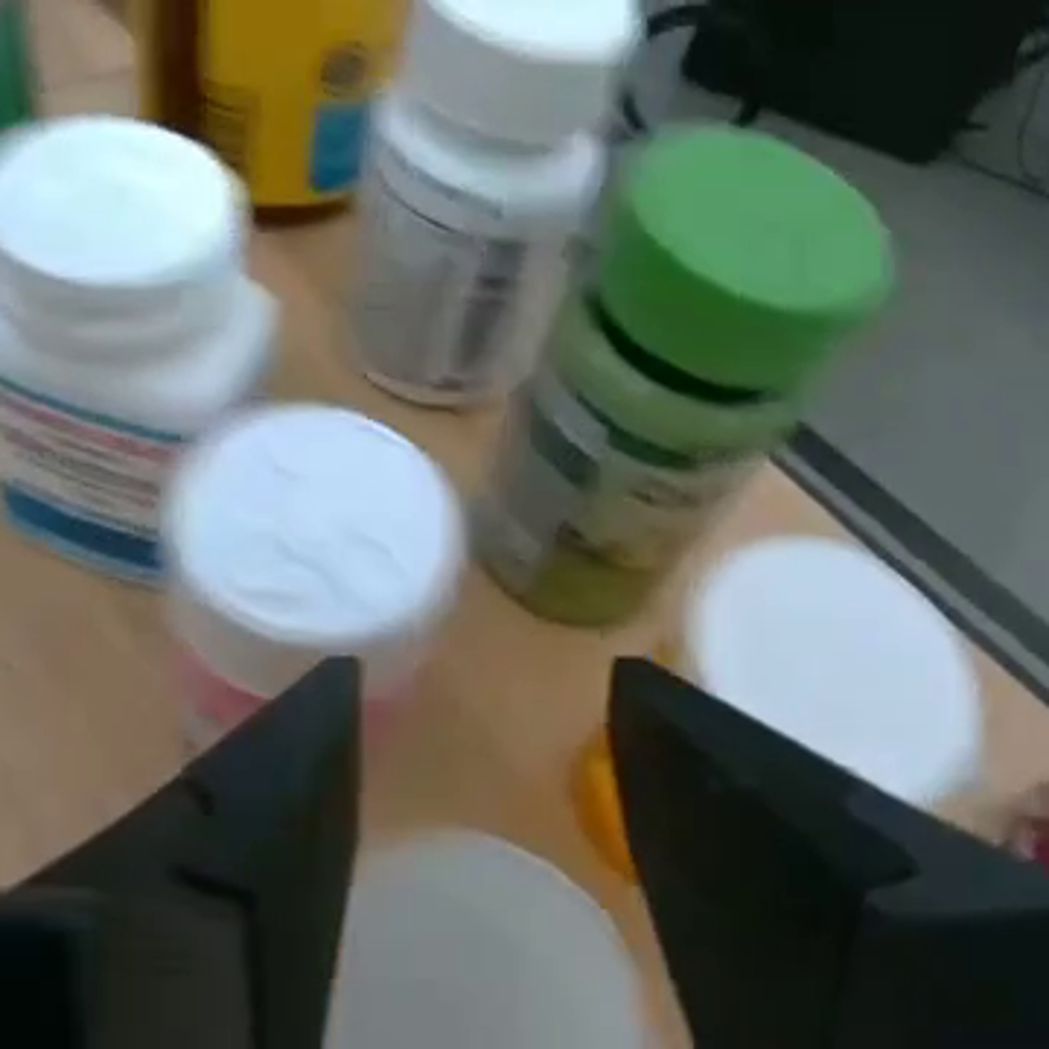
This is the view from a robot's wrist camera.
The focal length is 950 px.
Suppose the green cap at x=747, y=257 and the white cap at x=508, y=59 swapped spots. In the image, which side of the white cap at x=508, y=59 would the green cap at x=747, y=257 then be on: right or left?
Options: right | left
left
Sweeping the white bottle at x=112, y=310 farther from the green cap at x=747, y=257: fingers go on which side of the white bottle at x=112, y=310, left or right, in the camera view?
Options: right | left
right
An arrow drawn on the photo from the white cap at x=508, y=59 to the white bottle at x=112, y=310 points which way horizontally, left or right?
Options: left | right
left
